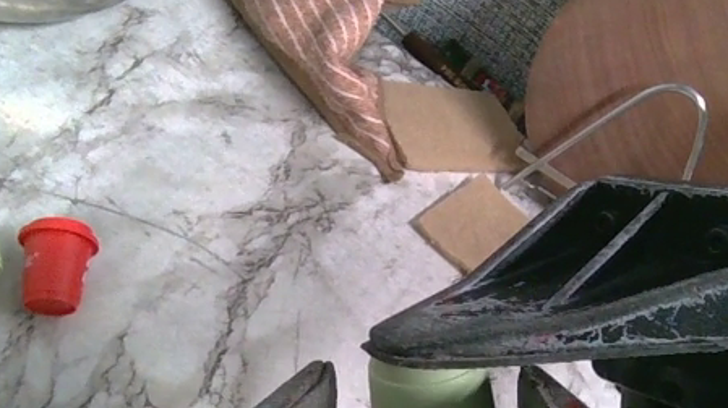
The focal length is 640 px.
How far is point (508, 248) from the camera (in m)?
0.153
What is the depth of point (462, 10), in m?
0.657
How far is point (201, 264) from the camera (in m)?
0.381
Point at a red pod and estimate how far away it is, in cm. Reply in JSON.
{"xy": [60, 245], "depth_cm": 31.3}
